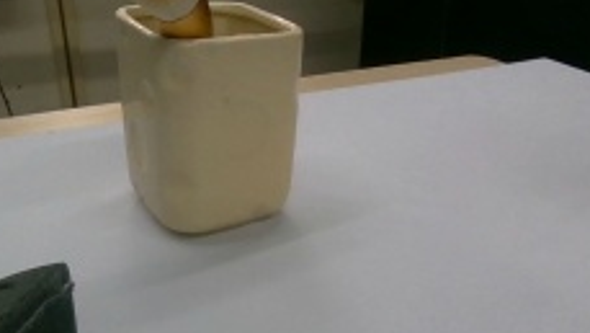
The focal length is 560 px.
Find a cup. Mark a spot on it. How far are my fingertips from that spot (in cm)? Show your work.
Where the fingertips would meet: pixel (329, 285), depth: about 11.4 cm
Cup: pixel (212, 120), depth: about 27.7 cm
Ahead = object depth - fingertip depth = 27.7 - 11.4 = 16.3 cm
Right of the fingertips: about -4.4 cm
Down from the fingertips: about -7.1 cm
Straight-line distance = sqrt(ahead^2 + right^2 + down^2) = sqrt(16.3^2 + (-4.4)^2 + (-7.1)^2) = 18.3 cm
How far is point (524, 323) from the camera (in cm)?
27.4
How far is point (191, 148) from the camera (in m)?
0.281
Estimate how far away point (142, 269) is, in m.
0.291
